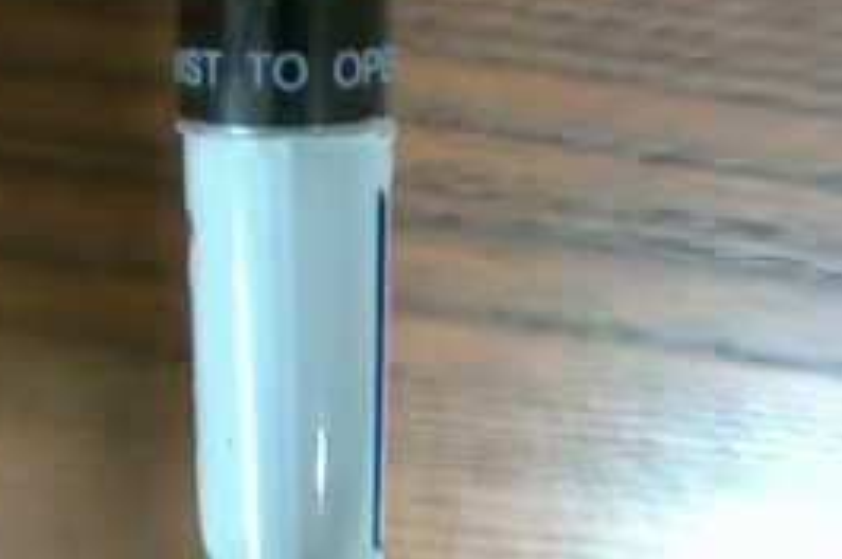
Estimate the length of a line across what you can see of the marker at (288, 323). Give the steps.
Real size ≈ 1.5 cm
Edge pixels: (195, 323), (386, 323)
Size in pixels = 386 - 195 = 191 px
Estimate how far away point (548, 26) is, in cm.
10.4
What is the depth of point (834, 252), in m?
0.111
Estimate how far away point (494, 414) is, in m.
0.119
